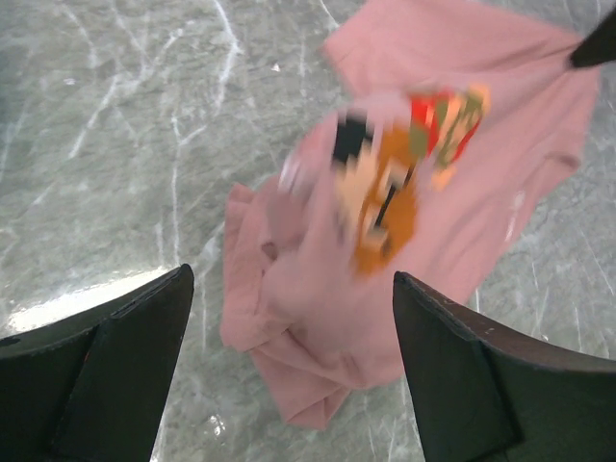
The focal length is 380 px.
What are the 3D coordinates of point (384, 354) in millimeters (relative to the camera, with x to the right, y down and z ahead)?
(58, 91, 282)

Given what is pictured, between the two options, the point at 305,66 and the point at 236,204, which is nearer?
the point at 236,204

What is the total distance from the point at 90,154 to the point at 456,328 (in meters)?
0.308

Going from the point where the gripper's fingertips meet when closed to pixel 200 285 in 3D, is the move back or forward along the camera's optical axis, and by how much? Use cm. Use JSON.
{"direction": "forward", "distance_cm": 15.1}

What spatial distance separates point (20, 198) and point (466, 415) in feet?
1.063

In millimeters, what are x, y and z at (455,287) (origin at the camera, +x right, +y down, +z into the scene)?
(137, 50, 345)

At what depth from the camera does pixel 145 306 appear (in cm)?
10.7

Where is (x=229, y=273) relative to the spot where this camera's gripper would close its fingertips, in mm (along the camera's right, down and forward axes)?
(-57, 15, 158)

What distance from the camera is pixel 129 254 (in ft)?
0.954

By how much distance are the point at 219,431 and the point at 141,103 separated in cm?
27.3

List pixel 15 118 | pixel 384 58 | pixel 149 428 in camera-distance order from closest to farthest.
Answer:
pixel 149 428
pixel 15 118
pixel 384 58

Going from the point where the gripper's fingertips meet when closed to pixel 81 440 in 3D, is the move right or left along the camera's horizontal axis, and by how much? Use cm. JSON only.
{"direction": "left", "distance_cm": 4.2}

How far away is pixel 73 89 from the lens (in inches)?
12.04

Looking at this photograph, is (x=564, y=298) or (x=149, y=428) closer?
(x=149, y=428)

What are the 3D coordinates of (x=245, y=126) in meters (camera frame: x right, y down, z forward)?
(-0.055, -0.097, 0.340)

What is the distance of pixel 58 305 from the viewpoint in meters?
0.270

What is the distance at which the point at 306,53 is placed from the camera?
375 millimetres

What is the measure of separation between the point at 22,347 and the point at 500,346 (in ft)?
0.307

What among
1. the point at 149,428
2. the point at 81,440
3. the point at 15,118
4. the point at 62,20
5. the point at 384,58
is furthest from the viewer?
the point at 384,58

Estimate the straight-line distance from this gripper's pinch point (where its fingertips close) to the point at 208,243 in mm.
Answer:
176

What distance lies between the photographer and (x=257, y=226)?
312mm

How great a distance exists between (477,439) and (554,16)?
61.1cm

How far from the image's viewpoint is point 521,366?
0.060m

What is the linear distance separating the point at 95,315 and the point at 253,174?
248 millimetres

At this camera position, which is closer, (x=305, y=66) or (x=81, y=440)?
(x=81, y=440)

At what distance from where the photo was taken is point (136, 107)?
1.040ft

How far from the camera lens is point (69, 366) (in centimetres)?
7.4
